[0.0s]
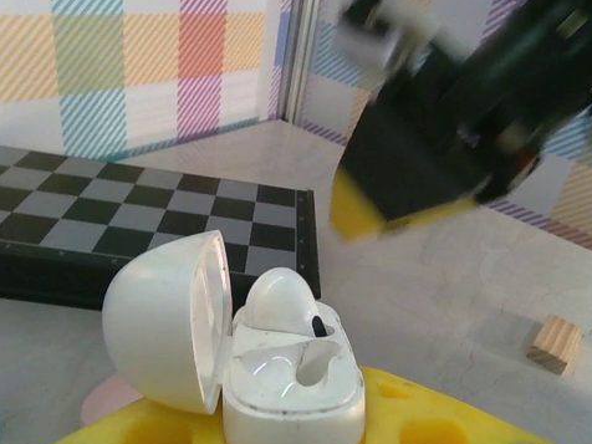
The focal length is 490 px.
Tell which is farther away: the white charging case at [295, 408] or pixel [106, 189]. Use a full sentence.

Seen from the camera, of the white charging case at [295, 408] and pixel [106, 189] the further one is pixel [106, 189].

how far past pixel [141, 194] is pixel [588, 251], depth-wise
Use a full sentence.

Relative to pixel [141, 194], pixel [588, 251] is further back by 138 millimetres.

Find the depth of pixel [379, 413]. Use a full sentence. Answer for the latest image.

From the lens, pixel [379, 413] is about 70 millimetres away.

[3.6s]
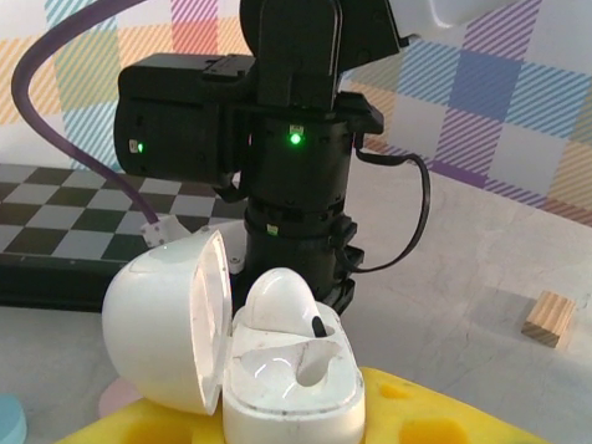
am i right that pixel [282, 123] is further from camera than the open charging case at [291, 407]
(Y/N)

Y

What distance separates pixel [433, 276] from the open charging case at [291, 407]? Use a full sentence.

The Euclidean distance from pixel [433, 276] to the open charging case at [291, 407] measures 454 millimetres.

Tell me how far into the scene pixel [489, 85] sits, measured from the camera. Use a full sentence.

The camera sees pixel [489, 85] at a depth of 707 millimetres.

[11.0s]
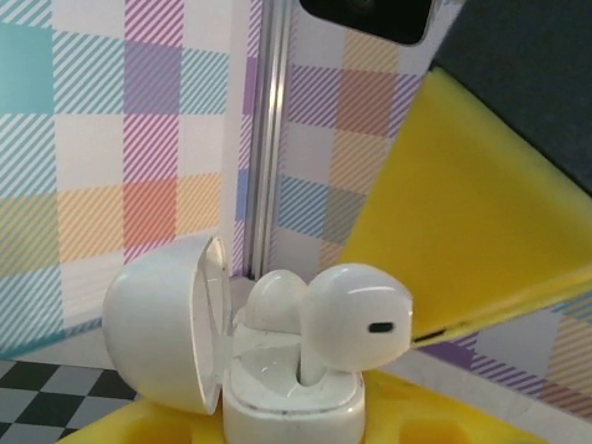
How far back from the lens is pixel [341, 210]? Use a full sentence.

The distance from the camera to pixel [341, 210] is 759 millimetres.

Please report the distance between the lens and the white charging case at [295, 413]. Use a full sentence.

Relative to the camera, the white charging case at [295, 413] sits at a depth of 60 millimetres.

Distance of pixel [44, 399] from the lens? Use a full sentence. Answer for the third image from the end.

The z-distance from the camera to pixel [44, 399] is 303 millimetres.

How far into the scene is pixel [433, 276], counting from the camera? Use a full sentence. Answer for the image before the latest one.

The camera sees pixel [433, 276] at a depth of 492 millimetres.

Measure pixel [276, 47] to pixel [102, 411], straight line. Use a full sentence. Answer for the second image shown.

The direct distance between pixel [276, 47] and pixel [102, 411] works out to 237 millimetres.

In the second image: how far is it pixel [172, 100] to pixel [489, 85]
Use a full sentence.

The Euclidean distance from pixel [172, 100] to pixel [489, 85] measures 590 millimetres.

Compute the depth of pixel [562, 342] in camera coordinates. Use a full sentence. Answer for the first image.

The picture puts pixel [562, 342] at a depth of 413 millimetres.

